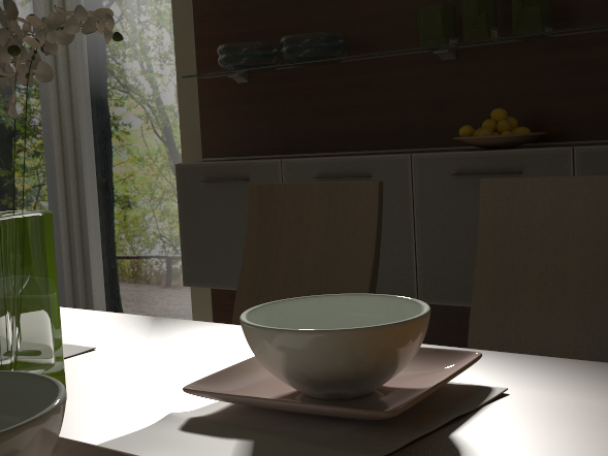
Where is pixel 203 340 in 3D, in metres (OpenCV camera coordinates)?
(-0.17, 0.19, 1.52)

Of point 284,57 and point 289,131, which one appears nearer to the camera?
point 284,57

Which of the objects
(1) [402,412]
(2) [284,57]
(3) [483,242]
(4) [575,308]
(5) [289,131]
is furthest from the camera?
(5) [289,131]

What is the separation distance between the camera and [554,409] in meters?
1.06

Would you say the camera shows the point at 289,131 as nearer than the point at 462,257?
No

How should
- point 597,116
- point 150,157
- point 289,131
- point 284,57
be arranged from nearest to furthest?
point 597,116, point 284,57, point 289,131, point 150,157

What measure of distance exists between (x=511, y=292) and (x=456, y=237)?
1651 millimetres

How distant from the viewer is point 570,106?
11.2 ft

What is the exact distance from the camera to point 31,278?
1.13 metres

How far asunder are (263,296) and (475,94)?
188 centimetres

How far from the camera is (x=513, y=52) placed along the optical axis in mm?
3509

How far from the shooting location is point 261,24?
4207 mm

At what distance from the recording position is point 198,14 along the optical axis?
4.43 meters

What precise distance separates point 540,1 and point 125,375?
7.93ft

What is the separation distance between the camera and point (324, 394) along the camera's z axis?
108 centimetres

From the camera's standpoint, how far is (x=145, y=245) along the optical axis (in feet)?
16.6

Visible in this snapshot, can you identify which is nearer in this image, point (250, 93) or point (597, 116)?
point (597, 116)

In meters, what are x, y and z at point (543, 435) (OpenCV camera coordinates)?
(0.25, 0.22, 0.97)

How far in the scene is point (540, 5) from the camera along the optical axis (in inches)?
127

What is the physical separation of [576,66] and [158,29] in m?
2.33

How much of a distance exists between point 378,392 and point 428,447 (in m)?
0.18

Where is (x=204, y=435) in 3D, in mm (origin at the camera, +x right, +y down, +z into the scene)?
(-109, 228, 1006)

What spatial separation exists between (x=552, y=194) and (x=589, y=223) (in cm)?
9
